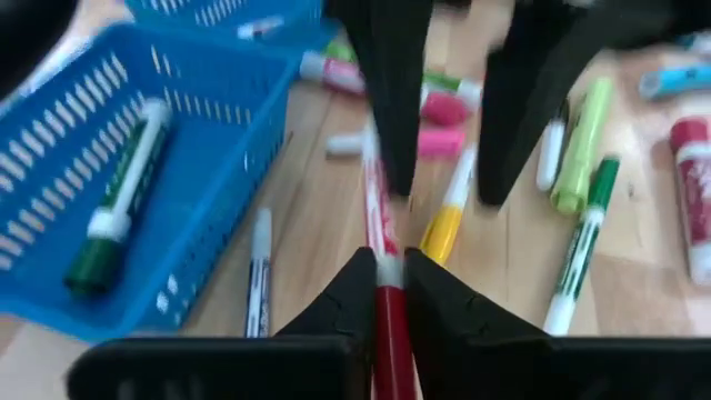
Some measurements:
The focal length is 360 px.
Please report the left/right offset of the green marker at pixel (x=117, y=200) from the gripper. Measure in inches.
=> Approximately 5.2 in left.
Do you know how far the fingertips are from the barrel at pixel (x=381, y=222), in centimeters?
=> Around 1.4 cm to the barrel at pixel (x=381, y=222).
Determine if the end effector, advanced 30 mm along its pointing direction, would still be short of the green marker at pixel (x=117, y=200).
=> yes
